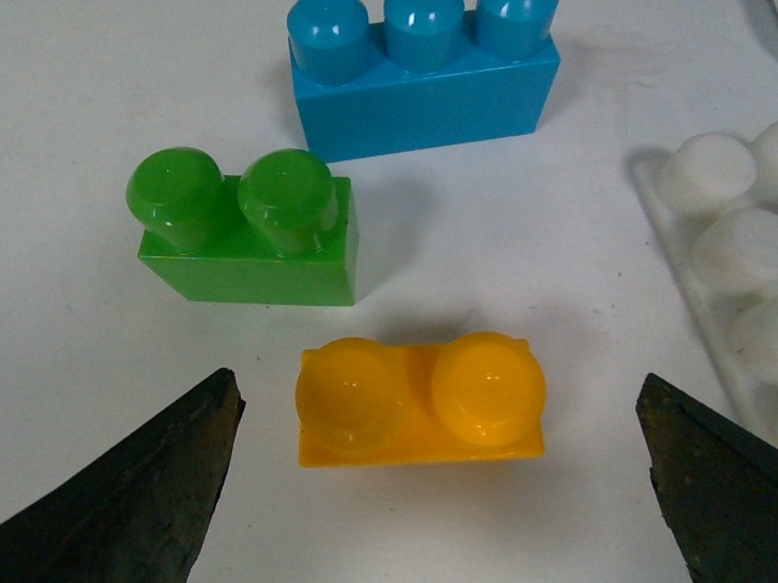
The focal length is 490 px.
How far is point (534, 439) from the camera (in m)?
0.12
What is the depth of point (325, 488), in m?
0.15
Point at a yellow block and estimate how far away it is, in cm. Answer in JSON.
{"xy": [419, 402], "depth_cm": 12.3}
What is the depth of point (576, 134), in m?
0.21
